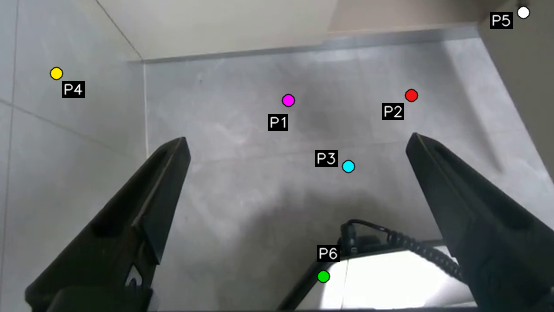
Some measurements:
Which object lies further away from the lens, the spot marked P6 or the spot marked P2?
spot marked P2
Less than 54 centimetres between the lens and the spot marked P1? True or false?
false
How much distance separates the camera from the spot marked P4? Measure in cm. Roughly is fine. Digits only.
40
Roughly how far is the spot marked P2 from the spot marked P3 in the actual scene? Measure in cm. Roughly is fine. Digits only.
26
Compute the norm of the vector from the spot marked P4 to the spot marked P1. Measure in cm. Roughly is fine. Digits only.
48
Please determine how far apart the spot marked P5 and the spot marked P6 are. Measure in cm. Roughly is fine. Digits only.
64
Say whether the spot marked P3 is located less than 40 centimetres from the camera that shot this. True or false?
false
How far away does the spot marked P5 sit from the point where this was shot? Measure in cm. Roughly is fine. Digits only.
58
